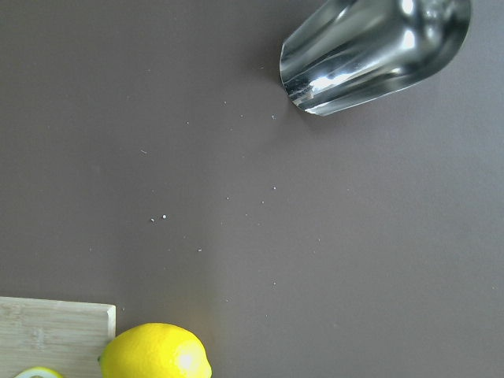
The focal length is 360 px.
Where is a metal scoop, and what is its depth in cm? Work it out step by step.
Position in the image: (357, 51)
Edges: (280, 57), (452, 57)
Size in pixels = 452 - 280 = 172 px
True size: about 13.5 cm
Distance from the camera = focal length * true size / size in pixels = 360 * 13.5 / 172 = 28.3 cm
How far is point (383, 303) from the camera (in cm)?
33.9
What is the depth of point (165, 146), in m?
0.329
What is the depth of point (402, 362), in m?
0.343
